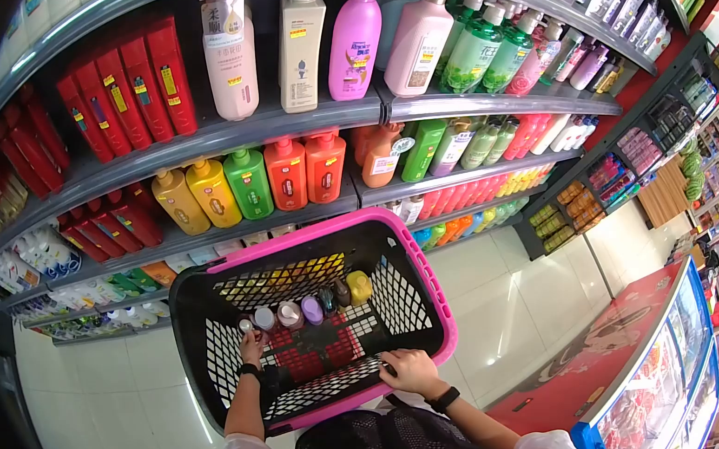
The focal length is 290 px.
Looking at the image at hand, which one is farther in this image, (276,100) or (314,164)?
(314,164)

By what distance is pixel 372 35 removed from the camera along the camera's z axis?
36.7 centimetres

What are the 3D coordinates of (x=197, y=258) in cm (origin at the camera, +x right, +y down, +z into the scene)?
(-52.3, 11.0, 80.3)

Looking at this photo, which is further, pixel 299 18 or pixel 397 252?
pixel 397 252

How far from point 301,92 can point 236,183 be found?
257 millimetres

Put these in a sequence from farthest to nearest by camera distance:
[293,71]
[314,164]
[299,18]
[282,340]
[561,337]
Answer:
[561,337]
[282,340]
[314,164]
[293,71]
[299,18]

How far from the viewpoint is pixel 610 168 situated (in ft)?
3.26

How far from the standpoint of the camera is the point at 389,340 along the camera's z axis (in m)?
0.88

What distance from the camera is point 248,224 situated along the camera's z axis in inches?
28.34

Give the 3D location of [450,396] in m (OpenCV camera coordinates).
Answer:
(0.154, 0.319, 0.434)

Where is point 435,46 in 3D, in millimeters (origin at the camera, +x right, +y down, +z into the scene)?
(115, -295, 391)

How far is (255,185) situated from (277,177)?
2.09 inches

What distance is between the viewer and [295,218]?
2.583 ft

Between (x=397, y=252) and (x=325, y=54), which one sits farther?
(x=397, y=252)

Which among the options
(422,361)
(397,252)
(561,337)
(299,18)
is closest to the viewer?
(299,18)

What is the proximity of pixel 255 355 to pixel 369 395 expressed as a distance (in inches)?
11.63

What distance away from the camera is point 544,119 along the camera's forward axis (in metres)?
0.78

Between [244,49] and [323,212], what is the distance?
1.749ft

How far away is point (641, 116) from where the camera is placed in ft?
2.41

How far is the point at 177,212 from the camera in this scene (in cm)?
56.2

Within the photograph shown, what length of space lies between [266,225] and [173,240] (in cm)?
27.7

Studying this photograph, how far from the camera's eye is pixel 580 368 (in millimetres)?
948

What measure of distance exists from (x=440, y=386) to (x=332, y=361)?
546 mm
